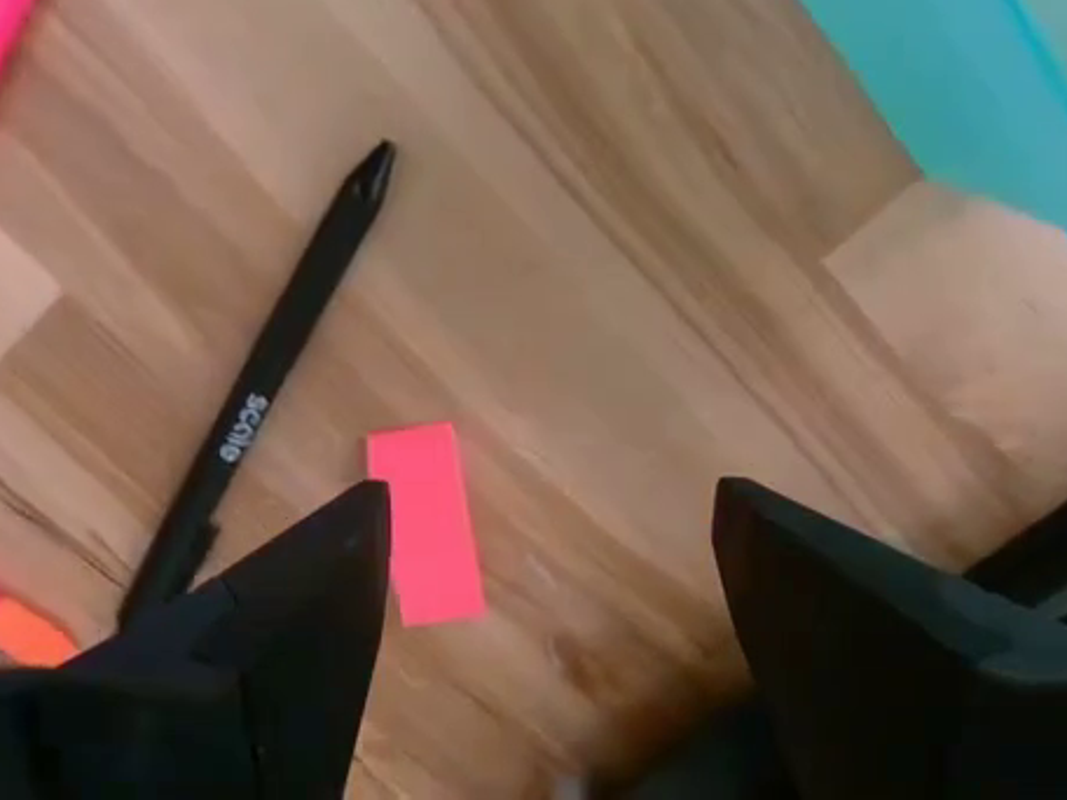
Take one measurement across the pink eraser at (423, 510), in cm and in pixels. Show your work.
Actual span ≈ 5.1 cm
Edge pixels: (408, 427), (443, 621)
Apparent span = √((443 − 408)² + (621 − 427)²) = 197 px
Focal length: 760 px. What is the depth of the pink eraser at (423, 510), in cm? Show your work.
Distance from the camera = focal length × actual span / apparent span = 760 × 5.1 / 197 = 19.7 cm
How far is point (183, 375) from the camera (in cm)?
18.2
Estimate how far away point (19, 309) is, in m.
0.18
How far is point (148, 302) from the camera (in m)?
0.18
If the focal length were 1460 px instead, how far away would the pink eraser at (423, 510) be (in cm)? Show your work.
Distance from the camera = focal length × actual span / apparent span = 1460 × 5.1 / 197 = 37.8 cm
